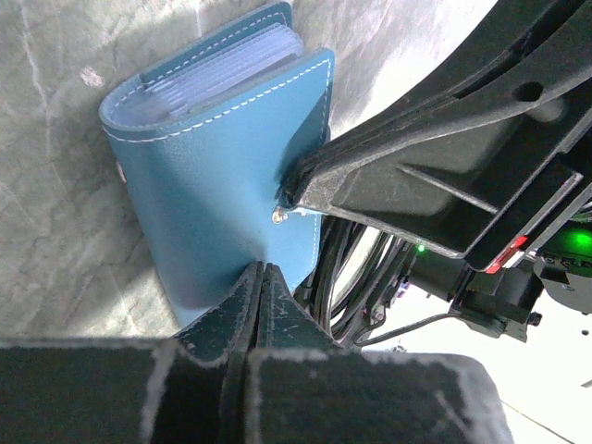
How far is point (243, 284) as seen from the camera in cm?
11.6

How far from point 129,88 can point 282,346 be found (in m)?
0.072

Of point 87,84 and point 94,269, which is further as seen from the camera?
point 94,269

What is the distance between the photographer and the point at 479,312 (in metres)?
0.418

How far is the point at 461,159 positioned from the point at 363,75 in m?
0.082

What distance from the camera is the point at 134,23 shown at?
0.308 feet

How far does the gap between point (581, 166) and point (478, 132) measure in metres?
0.044

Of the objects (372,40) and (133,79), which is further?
(372,40)

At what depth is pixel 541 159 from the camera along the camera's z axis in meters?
0.145

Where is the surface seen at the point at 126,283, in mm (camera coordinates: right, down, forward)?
(-55, 20, 127)

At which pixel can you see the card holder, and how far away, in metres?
(204, 157), 0.102 metres

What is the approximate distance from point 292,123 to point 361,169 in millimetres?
27

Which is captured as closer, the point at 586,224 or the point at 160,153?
the point at 160,153

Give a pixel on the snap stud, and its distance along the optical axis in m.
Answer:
(276,215), 0.139 m

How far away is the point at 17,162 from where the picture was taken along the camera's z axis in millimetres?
85

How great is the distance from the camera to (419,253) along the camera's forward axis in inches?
18.27

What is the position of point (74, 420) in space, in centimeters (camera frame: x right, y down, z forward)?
(-1.7, 1.5, 3.0)

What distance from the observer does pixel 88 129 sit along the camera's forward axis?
0.312ft

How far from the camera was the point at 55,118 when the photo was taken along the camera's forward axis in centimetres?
8.8
